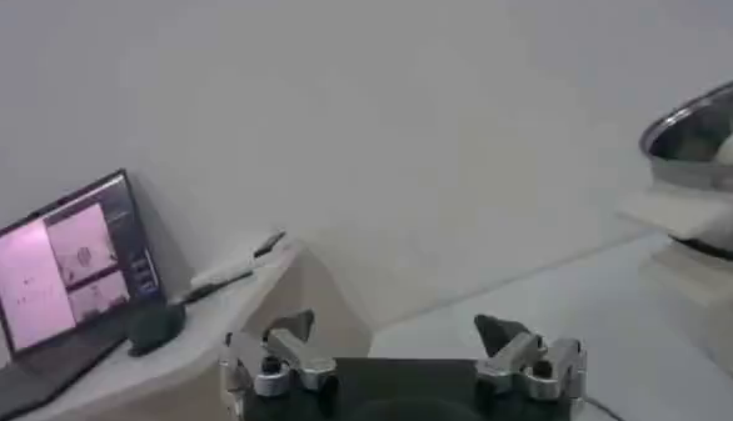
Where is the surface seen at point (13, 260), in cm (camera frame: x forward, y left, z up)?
(79.4, 67.4, -9.6)

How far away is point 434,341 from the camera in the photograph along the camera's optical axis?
638 mm

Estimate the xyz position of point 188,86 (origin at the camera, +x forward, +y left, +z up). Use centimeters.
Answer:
(69.8, 29.8, 20.7)

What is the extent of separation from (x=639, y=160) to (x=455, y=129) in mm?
282

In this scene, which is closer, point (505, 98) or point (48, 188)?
point (505, 98)

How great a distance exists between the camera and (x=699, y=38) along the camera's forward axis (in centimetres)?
55.5

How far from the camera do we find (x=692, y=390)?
0.369 meters

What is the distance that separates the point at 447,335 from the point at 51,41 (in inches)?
32.42

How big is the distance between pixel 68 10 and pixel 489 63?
692 millimetres

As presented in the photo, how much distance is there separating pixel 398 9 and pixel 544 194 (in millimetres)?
363

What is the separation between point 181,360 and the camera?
1.375 ft

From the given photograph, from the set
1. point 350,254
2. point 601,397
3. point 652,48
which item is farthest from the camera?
point 350,254

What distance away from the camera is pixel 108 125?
73.9 centimetres

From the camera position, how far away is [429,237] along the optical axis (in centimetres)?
70.3

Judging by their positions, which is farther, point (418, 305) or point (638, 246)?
point (418, 305)

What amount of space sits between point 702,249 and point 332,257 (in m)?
0.542

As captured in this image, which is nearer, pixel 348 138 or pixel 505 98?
pixel 505 98

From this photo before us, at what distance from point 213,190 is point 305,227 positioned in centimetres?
17.9

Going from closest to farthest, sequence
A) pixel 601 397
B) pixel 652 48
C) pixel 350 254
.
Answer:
pixel 601 397
pixel 652 48
pixel 350 254

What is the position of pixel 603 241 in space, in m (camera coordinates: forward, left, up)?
(0.654, -0.383, -0.050)

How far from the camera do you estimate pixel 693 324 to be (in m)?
0.434

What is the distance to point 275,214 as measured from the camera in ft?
2.410

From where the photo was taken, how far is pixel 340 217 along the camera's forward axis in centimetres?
71.8
